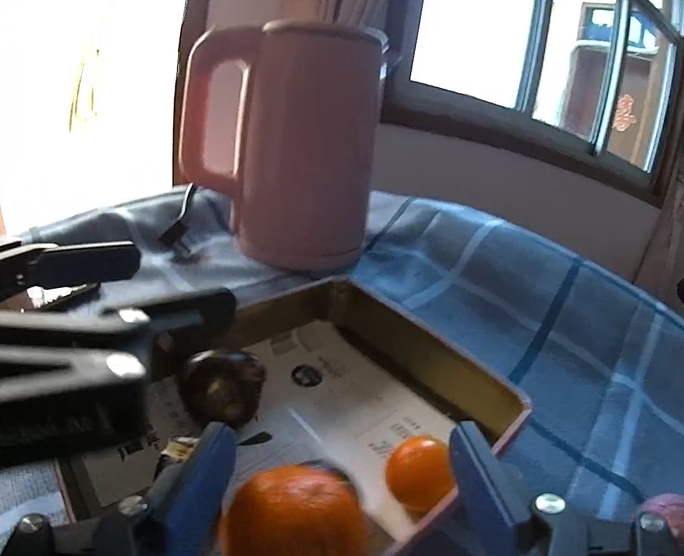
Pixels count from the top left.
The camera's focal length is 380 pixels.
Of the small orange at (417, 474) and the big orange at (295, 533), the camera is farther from the small orange.
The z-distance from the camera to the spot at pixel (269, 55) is 28.4cm.
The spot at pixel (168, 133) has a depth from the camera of 94.4cm.
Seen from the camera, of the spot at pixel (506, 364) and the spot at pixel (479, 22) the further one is the spot at pixel (479, 22).
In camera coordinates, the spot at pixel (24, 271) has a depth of 11.8cm.
